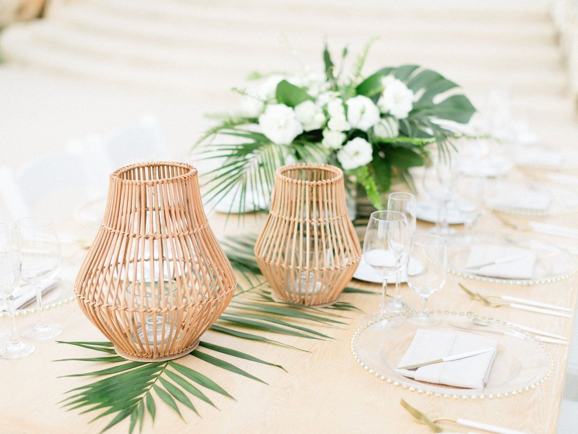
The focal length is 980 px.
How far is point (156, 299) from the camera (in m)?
1.555
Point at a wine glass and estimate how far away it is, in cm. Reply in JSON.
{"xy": [39, 268], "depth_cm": 167.9}
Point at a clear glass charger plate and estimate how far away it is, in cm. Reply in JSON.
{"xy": [505, 369], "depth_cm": 157.9}
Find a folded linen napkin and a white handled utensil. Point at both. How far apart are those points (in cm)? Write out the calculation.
Folded linen napkin: at (446, 348), depth ≈ 161.4 cm
White handled utensil: at (448, 358), depth ≈ 158.2 cm
Gap across the image ≈ 1.2 cm
Depth gap = 161.4 - 158.2 = 3.2 cm
Total distance = √(gap across the image² + depth gap²) = √(1.2² + 3.2²) = 3.4 cm
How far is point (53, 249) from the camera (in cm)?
167.9
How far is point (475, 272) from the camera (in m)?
1.937
